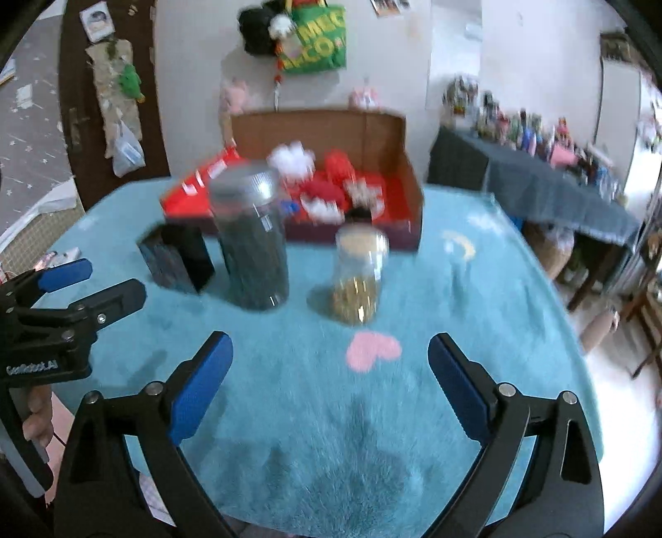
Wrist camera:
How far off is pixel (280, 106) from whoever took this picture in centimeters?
123
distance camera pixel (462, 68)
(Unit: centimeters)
91
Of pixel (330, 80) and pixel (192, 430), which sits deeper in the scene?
pixel (330, 80)
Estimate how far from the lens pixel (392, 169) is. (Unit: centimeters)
47
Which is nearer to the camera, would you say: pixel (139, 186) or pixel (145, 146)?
pixel (139, 186)
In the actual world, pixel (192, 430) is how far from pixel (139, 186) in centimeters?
72
